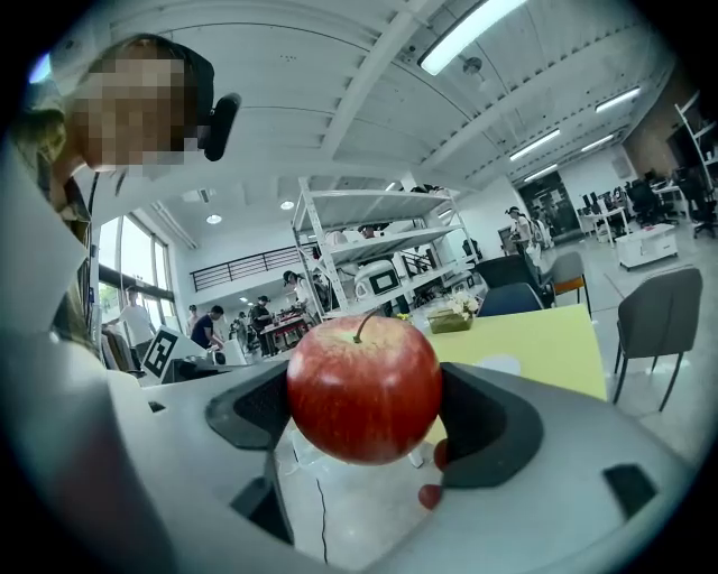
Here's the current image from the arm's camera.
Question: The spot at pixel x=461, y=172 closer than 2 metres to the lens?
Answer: No

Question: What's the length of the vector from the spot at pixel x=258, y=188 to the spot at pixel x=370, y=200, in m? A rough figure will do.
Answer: They're about 5.32 metres apart.

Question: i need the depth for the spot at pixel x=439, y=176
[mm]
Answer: Roughly 3240 millimetres.

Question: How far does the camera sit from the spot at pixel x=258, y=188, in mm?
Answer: Estimated at 4679 millimetres.

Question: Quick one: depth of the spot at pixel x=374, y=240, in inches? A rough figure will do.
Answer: About 49 inches.

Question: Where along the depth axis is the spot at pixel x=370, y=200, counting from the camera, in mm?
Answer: The depth is 1459 millimetres.

